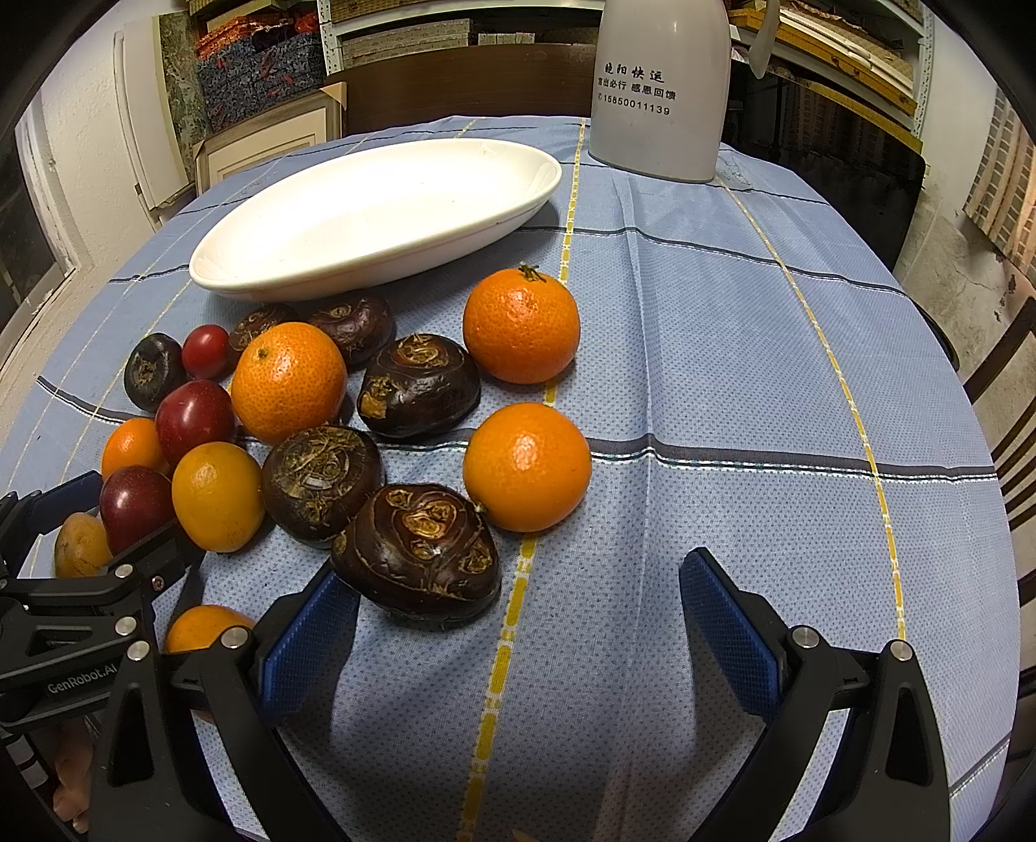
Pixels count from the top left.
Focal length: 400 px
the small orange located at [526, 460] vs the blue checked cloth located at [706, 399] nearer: small orange
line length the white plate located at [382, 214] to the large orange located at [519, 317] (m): 0.190
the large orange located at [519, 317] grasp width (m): 0.044
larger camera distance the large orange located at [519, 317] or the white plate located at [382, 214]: white plate
